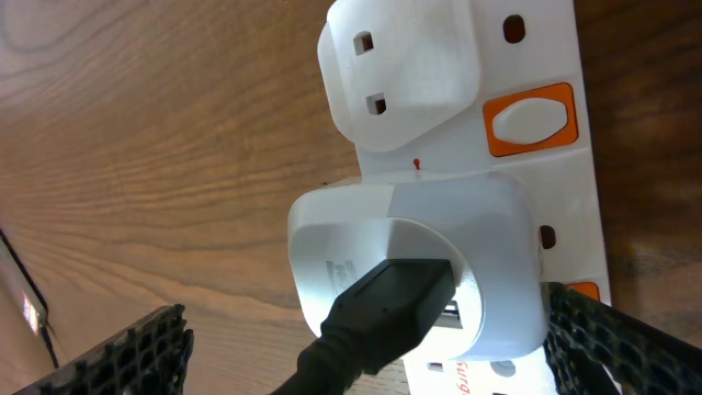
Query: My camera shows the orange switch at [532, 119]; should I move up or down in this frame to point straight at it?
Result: up
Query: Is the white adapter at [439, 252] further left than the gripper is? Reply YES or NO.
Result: NO
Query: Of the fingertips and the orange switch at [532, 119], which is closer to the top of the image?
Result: the orange switch at [532, 119]
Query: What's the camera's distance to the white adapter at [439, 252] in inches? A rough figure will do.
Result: 3
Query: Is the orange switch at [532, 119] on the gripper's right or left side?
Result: right
